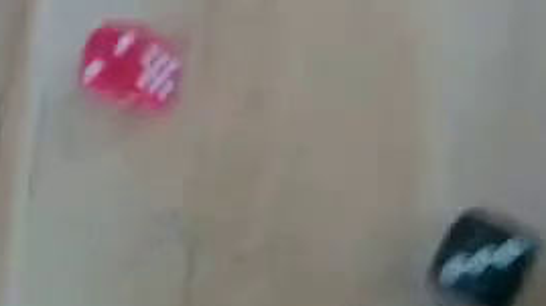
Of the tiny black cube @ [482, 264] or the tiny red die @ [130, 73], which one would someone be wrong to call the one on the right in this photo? The tiny red die.
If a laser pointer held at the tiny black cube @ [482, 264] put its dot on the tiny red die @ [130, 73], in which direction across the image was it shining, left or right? Left.
